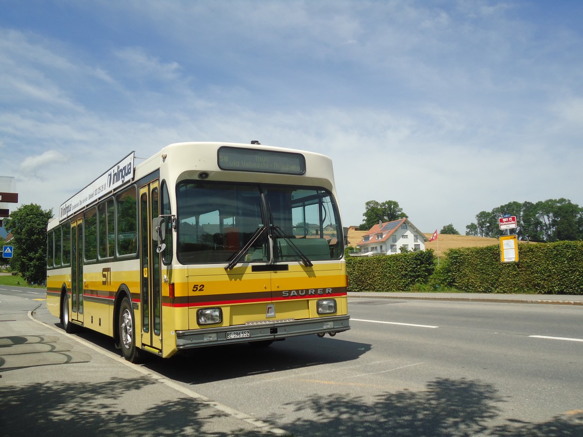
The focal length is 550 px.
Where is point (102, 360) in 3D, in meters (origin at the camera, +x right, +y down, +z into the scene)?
(-3.26, 2.44, 9.41)

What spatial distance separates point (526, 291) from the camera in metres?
21.9

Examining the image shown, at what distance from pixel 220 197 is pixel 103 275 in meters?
3.84

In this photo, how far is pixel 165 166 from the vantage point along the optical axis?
741 centimetres

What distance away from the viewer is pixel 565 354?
8.25 m

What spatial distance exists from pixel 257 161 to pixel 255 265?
1531 millimetres

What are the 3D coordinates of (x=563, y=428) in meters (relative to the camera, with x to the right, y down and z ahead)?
(2.38, 1.85, 4.78)

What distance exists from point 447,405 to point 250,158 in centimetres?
423

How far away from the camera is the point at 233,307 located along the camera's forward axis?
736 cm

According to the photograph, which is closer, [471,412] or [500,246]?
[471,412]

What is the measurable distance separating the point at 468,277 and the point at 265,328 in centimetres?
1878

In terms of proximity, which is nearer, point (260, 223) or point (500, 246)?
point (260, 223)

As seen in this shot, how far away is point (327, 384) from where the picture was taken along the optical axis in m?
6.84

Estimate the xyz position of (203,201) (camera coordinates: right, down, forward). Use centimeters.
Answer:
(-120, -23, 740)

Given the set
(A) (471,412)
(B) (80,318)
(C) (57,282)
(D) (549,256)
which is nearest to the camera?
(A) (471,412)

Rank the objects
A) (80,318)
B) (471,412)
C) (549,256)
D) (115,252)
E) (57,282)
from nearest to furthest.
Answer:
(471,412), (115,252), (80,318), (57,282), (549,256)

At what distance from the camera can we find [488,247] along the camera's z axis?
77.6 feet

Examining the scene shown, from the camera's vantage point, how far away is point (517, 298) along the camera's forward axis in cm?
1955

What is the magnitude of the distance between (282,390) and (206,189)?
2.83m

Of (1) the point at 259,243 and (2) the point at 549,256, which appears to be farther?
(2) the point at 549,256

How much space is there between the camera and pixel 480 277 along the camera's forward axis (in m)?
23.8

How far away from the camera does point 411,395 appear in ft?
20.0

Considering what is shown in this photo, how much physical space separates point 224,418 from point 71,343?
25.1 ft
